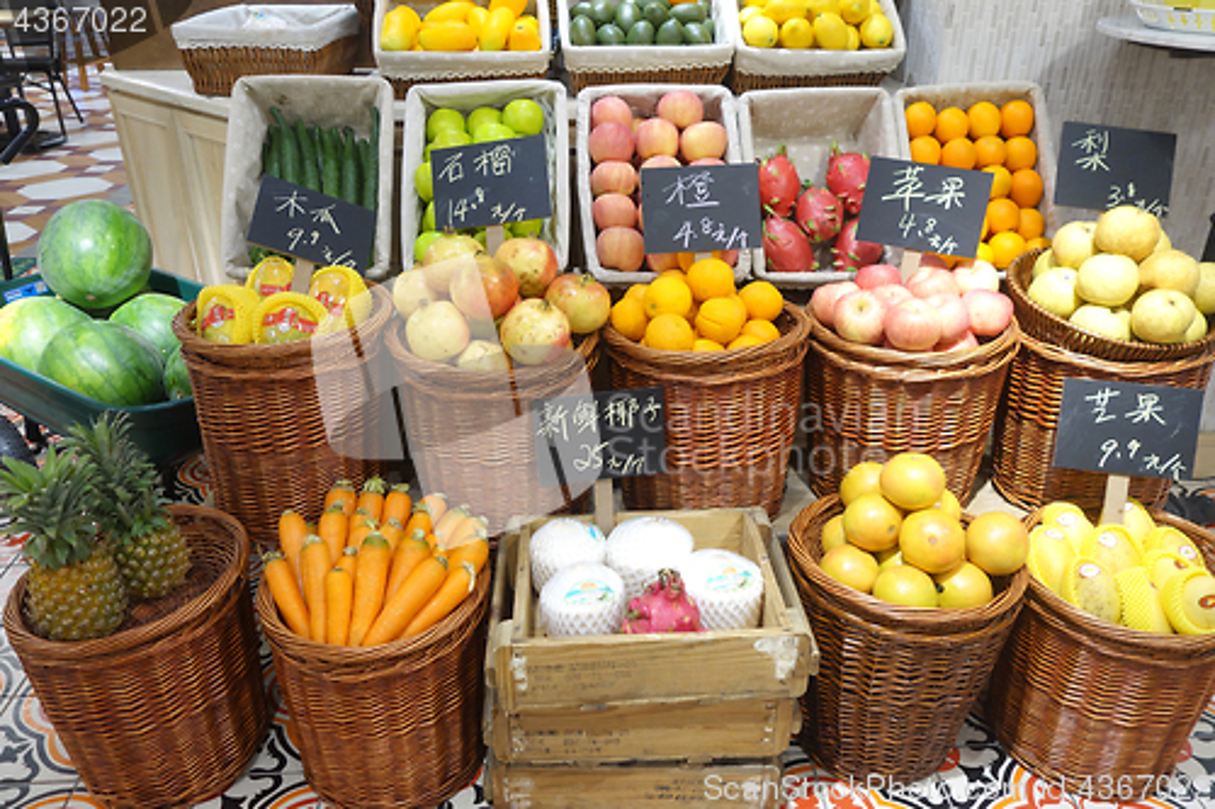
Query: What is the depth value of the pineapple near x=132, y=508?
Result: ~1.56 m
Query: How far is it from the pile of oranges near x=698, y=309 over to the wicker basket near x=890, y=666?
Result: ~0.65 m
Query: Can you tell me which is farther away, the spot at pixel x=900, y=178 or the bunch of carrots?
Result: the spot at pixel x=900, y=178
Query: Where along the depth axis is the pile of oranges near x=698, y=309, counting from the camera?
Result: ~1.80 m
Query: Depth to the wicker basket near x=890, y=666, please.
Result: ~1.52 m
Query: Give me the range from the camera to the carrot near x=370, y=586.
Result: ~1.52 m
